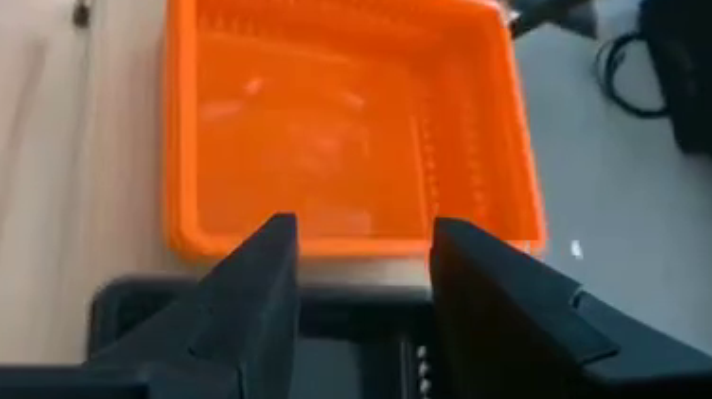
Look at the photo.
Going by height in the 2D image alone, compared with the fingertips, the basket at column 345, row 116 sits higher.
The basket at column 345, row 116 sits 29.8 cm from the camera.
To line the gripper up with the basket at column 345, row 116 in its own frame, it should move 0.4 cm to the right and 4.2 cm down.
